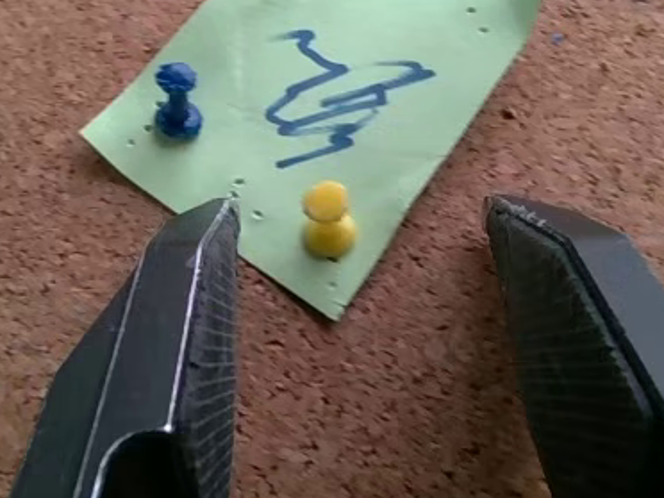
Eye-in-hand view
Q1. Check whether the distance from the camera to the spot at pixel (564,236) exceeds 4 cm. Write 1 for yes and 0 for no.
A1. 1

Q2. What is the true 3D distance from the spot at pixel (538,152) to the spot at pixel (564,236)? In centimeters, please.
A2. The distance is about 3.2 cm.

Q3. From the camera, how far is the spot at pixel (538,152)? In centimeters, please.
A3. Approximately 11.7 cm.

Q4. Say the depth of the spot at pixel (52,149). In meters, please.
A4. Maybe 0.109 m.

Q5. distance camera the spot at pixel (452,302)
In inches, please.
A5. Close to 4.1 in.

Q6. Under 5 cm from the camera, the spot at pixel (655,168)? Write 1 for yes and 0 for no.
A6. 0

